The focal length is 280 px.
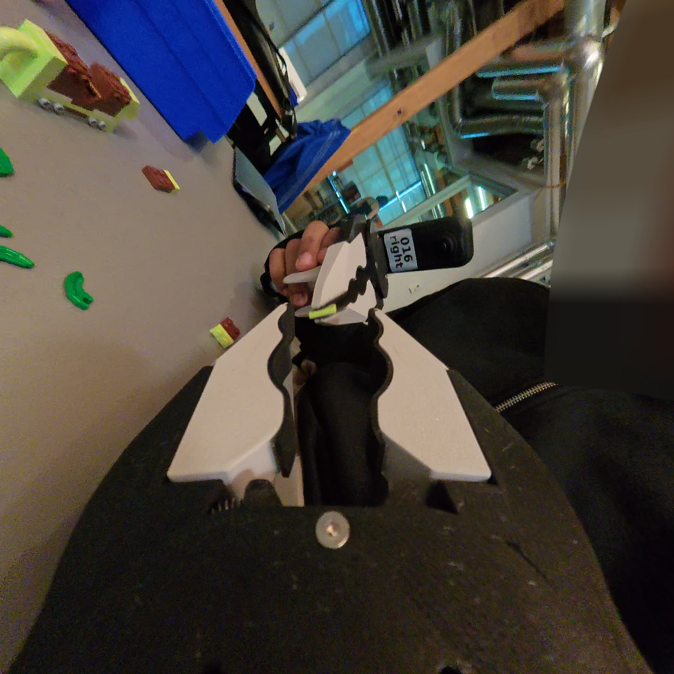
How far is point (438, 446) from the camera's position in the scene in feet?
0.226

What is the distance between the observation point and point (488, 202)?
12.046 ft

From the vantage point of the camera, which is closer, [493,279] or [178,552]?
[178,552]

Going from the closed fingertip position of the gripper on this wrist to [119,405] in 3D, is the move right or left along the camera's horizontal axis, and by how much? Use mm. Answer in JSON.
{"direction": "left", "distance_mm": 92}

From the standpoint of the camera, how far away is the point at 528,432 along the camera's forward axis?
228mm

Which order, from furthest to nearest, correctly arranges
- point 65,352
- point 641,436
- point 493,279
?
point 493,279, point 641,436, point 65,352

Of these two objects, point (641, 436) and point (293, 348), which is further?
point (293, 348)

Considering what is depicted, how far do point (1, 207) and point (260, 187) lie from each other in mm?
437

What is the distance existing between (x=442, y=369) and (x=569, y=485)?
0.192m

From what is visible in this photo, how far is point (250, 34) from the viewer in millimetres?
1146

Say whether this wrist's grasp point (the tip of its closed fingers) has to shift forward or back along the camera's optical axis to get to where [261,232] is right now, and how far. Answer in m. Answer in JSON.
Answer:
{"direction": "forward", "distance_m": 0.268}

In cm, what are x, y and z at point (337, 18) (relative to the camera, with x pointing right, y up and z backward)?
(1.5, 535.4, -475.8)

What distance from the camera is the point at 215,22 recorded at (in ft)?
0.843

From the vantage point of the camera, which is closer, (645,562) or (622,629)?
(622,629)

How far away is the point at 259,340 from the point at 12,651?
3.84 inches

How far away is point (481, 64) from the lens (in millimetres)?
2260

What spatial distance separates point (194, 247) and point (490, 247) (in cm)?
349.5

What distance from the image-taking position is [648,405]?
22.7 cm

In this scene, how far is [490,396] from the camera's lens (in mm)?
255

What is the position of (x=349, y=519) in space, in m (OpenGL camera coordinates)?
(0.002, -0.034, -0.052)

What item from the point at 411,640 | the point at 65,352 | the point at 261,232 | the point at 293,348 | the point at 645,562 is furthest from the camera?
the point at 261,232

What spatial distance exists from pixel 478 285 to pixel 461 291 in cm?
2.6

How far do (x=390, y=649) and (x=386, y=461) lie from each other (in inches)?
1.45

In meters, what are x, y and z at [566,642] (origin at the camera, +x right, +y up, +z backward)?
(0.031, -0.042, -0.039)

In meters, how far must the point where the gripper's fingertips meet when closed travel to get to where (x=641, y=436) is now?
0.252

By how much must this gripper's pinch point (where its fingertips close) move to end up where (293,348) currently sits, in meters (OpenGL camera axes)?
(-0.049, -0.027, -0.169)

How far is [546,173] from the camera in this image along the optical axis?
98.20 inches
